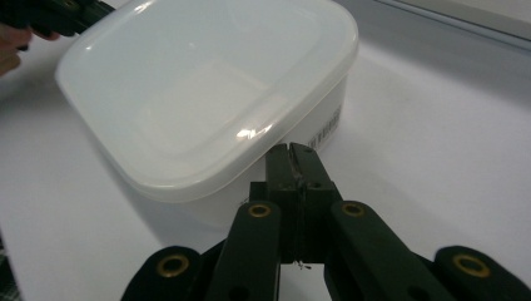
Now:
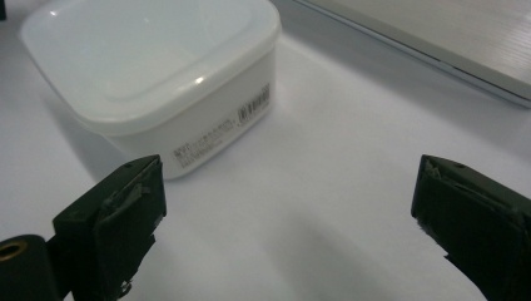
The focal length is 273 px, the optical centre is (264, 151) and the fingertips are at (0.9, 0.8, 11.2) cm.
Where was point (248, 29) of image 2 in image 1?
[321, 46]
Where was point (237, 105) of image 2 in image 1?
[308, 138]
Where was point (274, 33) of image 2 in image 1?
[355, 47]
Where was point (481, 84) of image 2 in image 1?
out of view
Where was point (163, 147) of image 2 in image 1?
[230, 201]
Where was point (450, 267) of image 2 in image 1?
out of view
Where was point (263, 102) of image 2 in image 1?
[333, 126]
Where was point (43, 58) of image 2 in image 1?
[83, 104]
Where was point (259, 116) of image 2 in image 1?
[327, 141]
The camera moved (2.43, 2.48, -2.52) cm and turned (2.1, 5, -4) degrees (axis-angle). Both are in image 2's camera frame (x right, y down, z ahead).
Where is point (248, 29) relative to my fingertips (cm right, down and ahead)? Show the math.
Same point in image 1: (321, 46)
Lens distortion: small
Corrected for the turn = (321, 46) rotated by (-2.1, -5, 4) degrees = (303, 62)
Shift in x = 303 - 248 = 55 px
Pixels from centre = 303 - 264 = 39 px
Depth = (focal length * move right - pixels from centre * move ahead) / shift = (273 * 2.43 - 39 * (-2.52)) / 55 = (663.39 - (-98.28)) / 55 = 761.67 / 55 = 13.8 cm
Right of the camera = (x - centre x) * depth / focal length = (248 - 264) * 13.8 / 273 = -0.8 cm
Down from the camera = (y - centre y) * depth / focal length = (29 - 151) * 13.8 / 273 = -6.2 cm
From the fingertips = (right, down, depth) - fingertips = (-0.8, -6.2, 13.8) - (0.9, 0.8, 11.2) = (-1.7, -7.0, 2.6) cm
Would the fingertips close on that exact spot? no
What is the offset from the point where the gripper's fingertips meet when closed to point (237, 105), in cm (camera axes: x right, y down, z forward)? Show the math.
Same point in image 1: (308, 138)
Lens distortion: small
Corrected for the turn = (308, 138) rotated by (-2.1, -5, 4) degrees = (284, 150)
Shift in x = 284 - 237 = 47 px
Pixels from centre = 284 - 264 = 20 px
Depth = (focal length * move right - pixels from centre * move ahead) / shift = (273 * 2.43 - 20 * (-2.52)) / 47 = (663.39 - (-50.4)) / 47 = 713.79 / 47 = 15.2 cm
Right of the camera = (x - centre x) * depth / focal length = (237 - 264) * 15.2 / 273 = -1.5 cm
Down from the camera = (y - centre y) * depth / focal length = (105 - 151) * 15.2 / 273 = -2.6 cm
From the fingertips = (right, down, depth) - fingertips = (-1.5, -2.6, 15.2) - (0.9, 0.8, 11.2) = (-2.4, -3.4, 4.0) cm
Would the fingertips close on that exact spot? no
